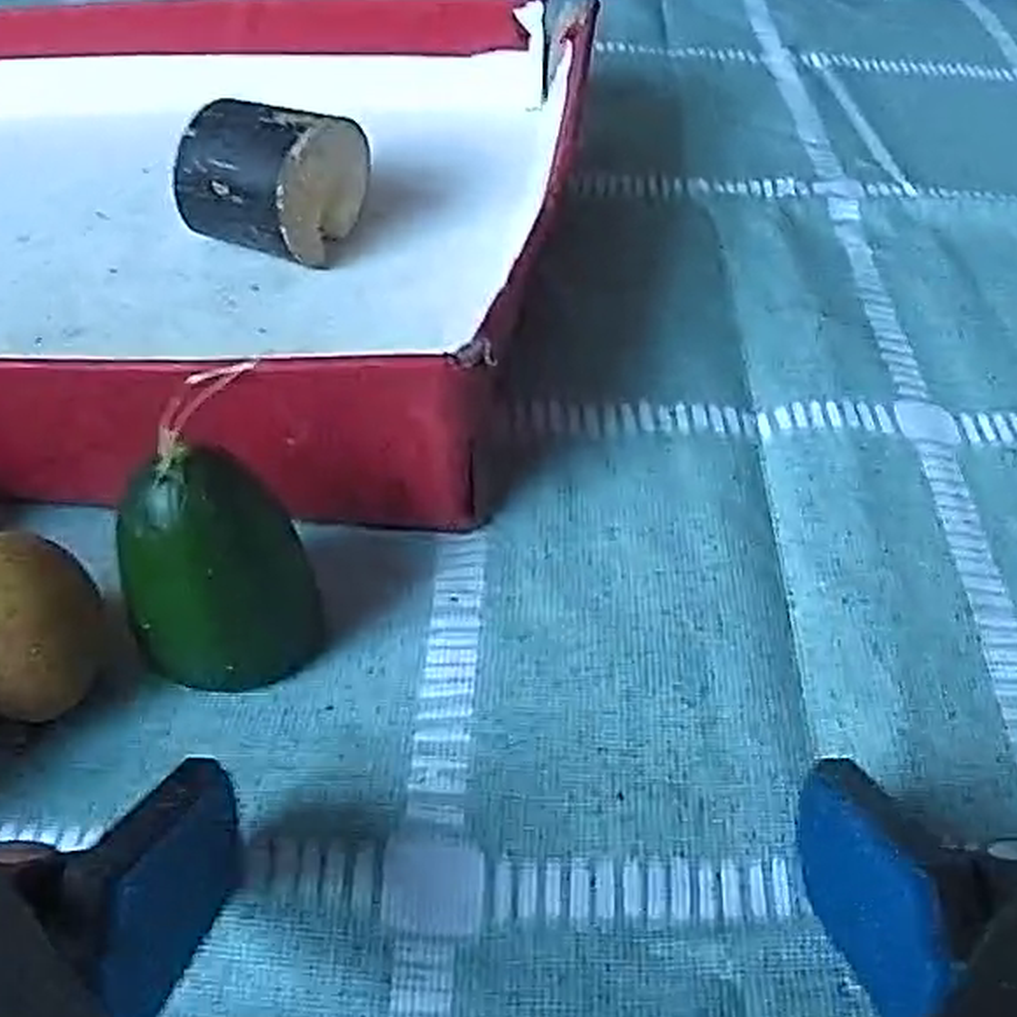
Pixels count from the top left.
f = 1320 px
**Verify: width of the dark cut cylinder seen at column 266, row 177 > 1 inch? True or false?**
true

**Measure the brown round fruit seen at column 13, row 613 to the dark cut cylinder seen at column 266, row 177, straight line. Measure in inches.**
5.1

